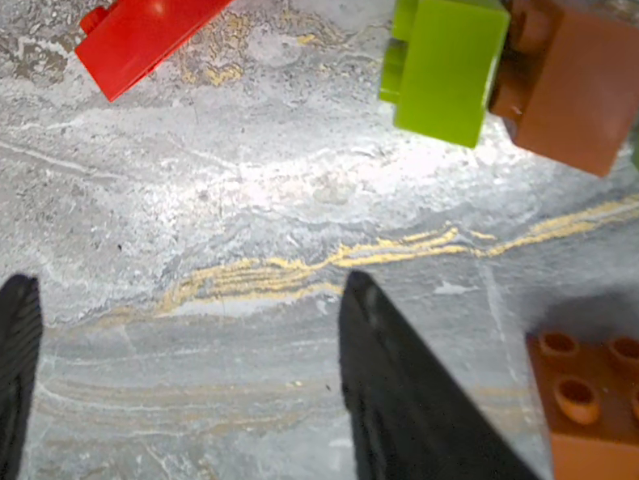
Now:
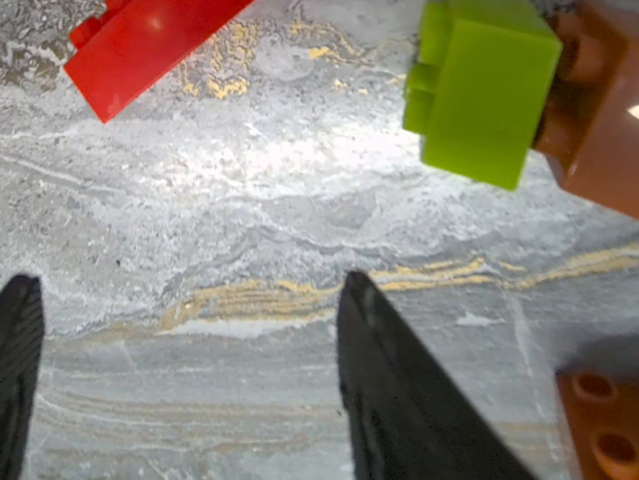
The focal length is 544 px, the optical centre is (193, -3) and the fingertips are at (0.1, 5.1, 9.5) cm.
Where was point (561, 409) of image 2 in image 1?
[531, 371]
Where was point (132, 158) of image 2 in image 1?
[134, 144]
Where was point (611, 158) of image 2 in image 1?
[555, 115]
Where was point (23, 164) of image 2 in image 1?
[31, 154]
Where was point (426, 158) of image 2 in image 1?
[398, 124]
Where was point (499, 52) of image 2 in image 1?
[456, 25]
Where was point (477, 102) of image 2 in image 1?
[439, 69]
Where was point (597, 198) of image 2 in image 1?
[544, 151]
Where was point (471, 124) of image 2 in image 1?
[434, 90]
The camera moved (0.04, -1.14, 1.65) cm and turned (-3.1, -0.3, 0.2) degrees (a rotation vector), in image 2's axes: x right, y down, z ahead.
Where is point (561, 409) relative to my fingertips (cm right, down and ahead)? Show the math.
In image 1: (531, 371)
Lens distortion: small
Without the rotation = (531, 371) rotated by (3.1, 0.3, -0.2) degrees = (524, 329)
Shift in y = 329 - 409 = -80 px
Pixels from centre = 329 - (-3) = 332 px
Depth = (focal length · move down - pixels from centre · move ahead) / shift = (544 · (-1.14) - 332 · 1.65) / (-80) = (-620.16 - 547.8) / (-80) = -1167.96 / (-80) = 14.6 cm
Right of the camera ≈ 9.9 cm
Down from the camera ≈ 10.4 cm
From the fingertips = (right, down, depth) - fingertips = (9.9, 10.4, 14.6) - (0.1, 5.1, 9.5) = (9.8, 5.3, 5.1) cm
Between the fingers? no
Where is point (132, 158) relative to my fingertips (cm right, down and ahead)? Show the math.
In image 1: (134, 144)
Lens distortion: small
Without the rotation = (134, 144) rotated by (3.1, 0.3, -0.2) degrees = (138, 113)
Shift in y = 113 - 158 = -45 px
Pixels from centre = 113 - (-3) = 116 px
Depth = (focal length · move down - pixels from centre · move ahead) / shift = (544 · (-1.14) - 116 · 1.65) / (-45) = (-620.16 - 191.4) / (-45) = -811.56 / (-45) = 18.0 cm
Right of the camera ≈ -2.0 cm
Down from the camera ≈ 5.0 cm
From the fingertips = (right, down, depth) - fingertips = (-2.0, 5.0, 18.0) - (0.1, 5.1, 9.5) = (-2.1, -0.1, 8.5) cm
Between the fingers? no
